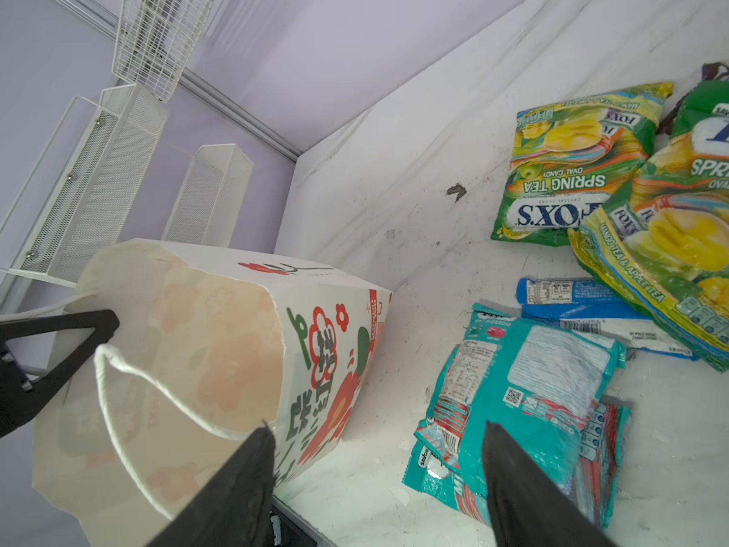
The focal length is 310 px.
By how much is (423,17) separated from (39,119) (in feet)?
2.252

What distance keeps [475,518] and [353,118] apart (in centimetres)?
73.5

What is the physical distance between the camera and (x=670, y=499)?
0.675 feet

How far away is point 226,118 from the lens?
78.6 centimetres

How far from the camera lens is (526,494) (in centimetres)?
6.7

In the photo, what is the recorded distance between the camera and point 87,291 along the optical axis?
243 mm

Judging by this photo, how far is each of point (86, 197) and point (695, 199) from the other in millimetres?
697

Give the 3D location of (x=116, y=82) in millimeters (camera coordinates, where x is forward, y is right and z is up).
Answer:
(626, -500, 362)

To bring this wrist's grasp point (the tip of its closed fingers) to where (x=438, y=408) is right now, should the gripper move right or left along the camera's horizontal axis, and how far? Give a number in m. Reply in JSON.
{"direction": "right", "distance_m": 0.065}

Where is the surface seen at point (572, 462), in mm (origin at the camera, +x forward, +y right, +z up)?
(205, 140, -119)

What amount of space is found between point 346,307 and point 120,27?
0.639 meters

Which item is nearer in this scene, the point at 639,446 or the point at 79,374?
the point at 639,446

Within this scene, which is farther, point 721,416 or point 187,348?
point 187,348

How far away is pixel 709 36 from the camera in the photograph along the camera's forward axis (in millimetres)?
261

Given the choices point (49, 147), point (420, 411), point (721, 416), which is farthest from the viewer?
point (49, 147)

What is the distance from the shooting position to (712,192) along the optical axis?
0.197m

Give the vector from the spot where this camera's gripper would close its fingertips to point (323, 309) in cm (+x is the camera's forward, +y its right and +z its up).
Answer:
(14.3, -3.3, 2.2)

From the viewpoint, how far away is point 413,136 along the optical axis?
52.3cm

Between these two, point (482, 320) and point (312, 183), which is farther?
point (312, 183)

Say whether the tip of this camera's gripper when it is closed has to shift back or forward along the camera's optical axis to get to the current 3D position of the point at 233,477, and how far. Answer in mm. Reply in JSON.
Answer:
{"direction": "back", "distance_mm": 21}

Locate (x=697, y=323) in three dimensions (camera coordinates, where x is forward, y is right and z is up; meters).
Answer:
(0.197, 0.222, -0.031)

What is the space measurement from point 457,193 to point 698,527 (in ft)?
1.149

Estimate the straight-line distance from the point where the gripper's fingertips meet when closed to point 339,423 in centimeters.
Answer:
24.6

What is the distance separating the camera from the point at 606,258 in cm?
23.2

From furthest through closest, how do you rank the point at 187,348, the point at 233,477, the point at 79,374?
the point at 187,348 > the point at 79,374 > the point at 233,477

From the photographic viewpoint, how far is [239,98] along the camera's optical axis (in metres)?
0.764

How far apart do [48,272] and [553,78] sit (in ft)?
2.334
